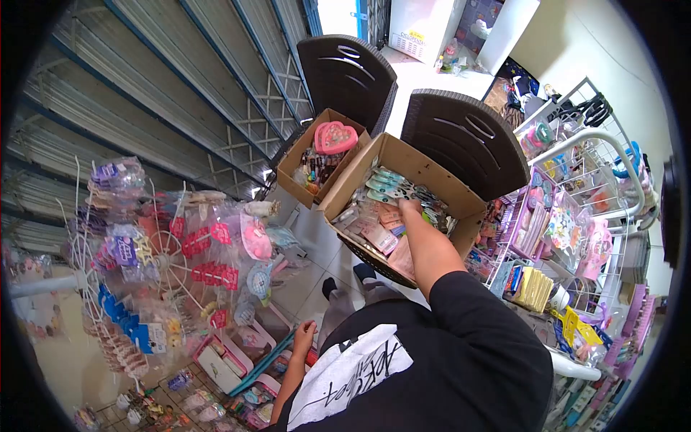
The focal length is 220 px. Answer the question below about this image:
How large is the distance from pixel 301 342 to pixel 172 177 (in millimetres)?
783

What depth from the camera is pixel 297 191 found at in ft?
2.665

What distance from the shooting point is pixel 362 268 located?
135.3cm

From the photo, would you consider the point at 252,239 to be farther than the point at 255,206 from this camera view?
No

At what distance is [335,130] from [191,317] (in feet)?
2.585

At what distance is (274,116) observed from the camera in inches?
44.07

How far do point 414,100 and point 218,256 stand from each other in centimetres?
59.5

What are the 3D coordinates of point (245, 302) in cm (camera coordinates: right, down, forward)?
(-22.7, 21.9, 46.6)

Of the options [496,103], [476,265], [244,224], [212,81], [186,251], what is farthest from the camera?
[496,103]

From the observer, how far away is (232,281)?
15.80 inches

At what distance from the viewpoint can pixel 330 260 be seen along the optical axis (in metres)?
1.380

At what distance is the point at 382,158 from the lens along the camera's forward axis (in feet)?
2.593

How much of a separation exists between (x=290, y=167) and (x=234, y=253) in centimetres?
51.8

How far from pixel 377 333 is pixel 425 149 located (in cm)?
52.2

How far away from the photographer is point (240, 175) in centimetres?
112.0

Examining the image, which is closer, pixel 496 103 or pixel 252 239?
pixel 252 239

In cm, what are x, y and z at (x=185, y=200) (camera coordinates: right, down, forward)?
(-35.0, -2.5, 41.1)

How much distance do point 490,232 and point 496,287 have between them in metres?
0.301

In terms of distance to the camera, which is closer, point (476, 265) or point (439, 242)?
point (439, 242)

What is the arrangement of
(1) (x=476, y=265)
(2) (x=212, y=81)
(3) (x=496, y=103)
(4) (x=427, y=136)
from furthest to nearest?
1. (3) (x=496, y=103)
2. (1) (x=476, y=265)
3. (2) (x=212, y=81)
4. (4) (x=427, y=136)

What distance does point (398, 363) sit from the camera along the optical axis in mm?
211

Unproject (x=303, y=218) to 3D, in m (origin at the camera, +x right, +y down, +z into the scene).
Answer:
(-0.236, 0.047, 1.397)

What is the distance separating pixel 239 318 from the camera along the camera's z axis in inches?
17.44
